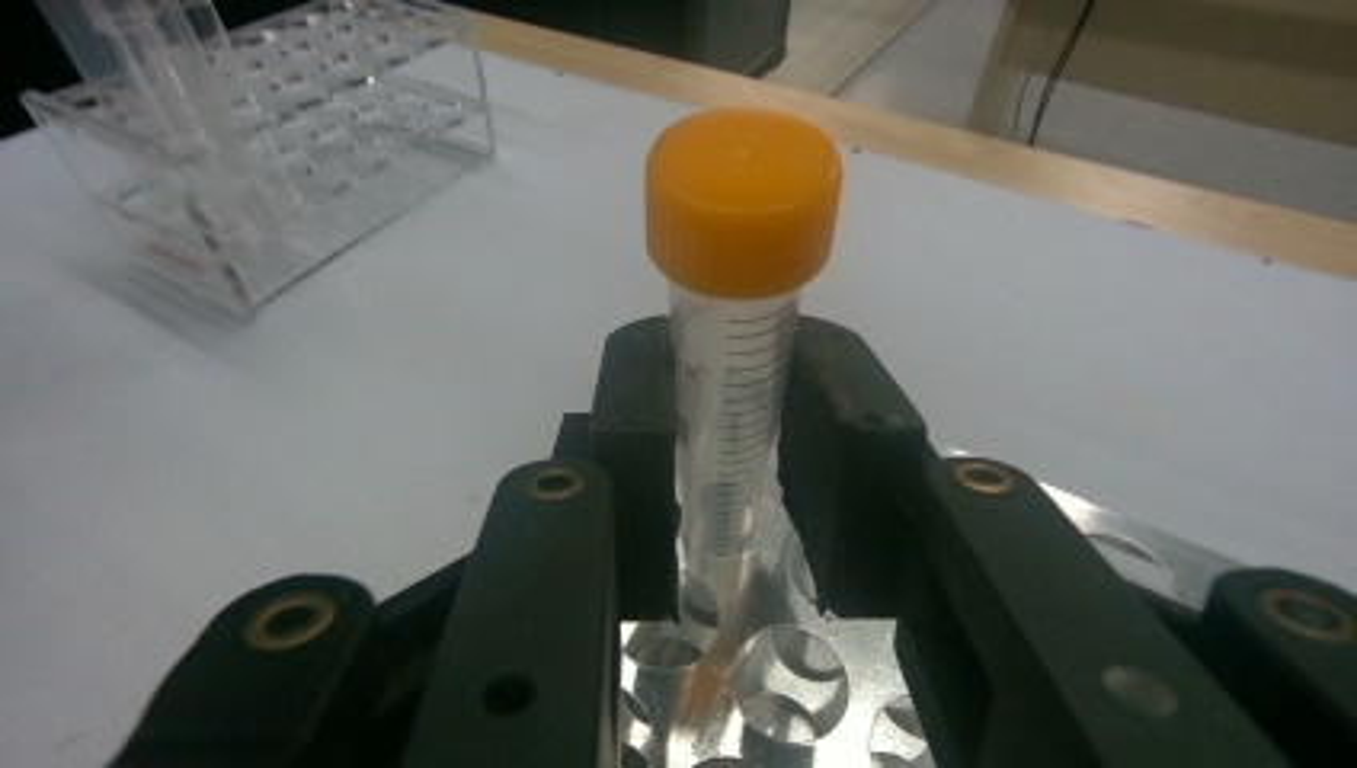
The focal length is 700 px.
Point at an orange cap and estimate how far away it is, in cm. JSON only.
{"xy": [740, 168], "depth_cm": 6.5}
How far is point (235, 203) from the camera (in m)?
0.258
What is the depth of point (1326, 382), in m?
0.266
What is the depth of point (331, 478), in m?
0.227
